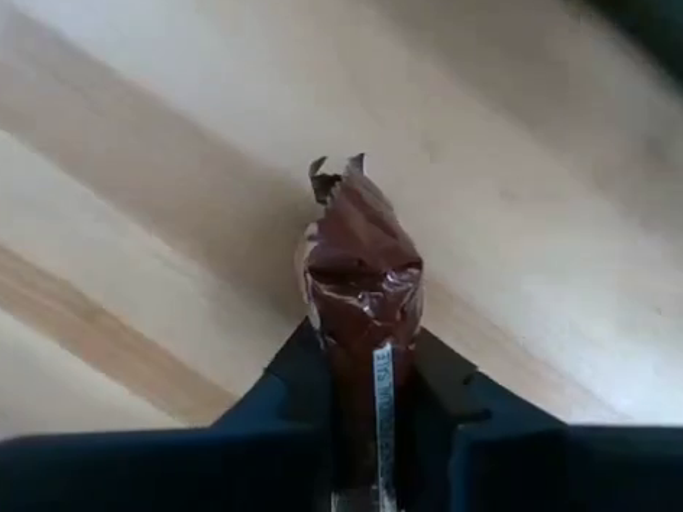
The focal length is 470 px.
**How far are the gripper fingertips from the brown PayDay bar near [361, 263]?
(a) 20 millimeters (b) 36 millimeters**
b

